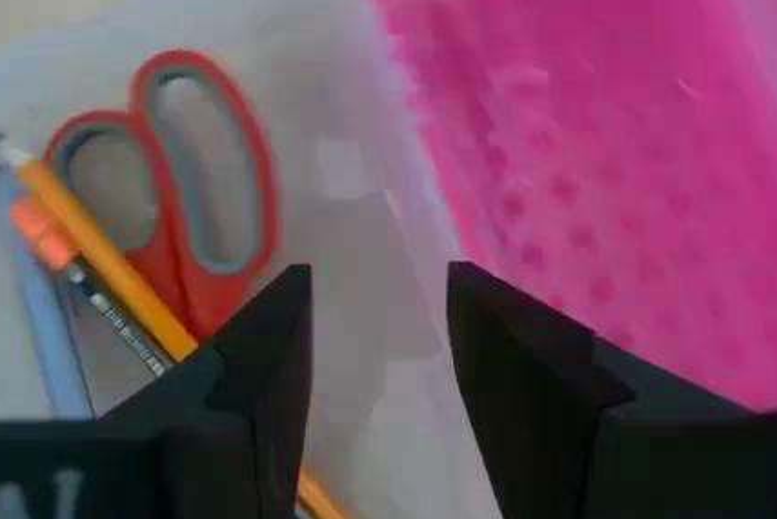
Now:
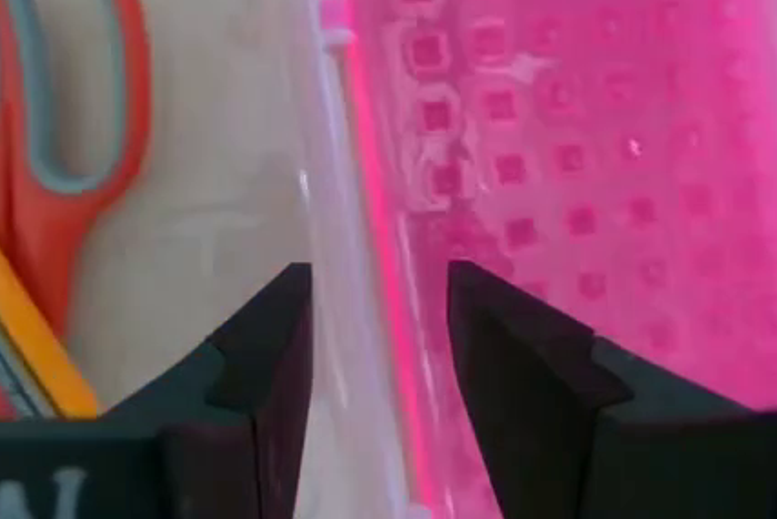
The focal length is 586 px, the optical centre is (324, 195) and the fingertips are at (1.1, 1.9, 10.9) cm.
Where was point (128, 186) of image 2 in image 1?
[267, 263]
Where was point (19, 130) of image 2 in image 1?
[180, 232]
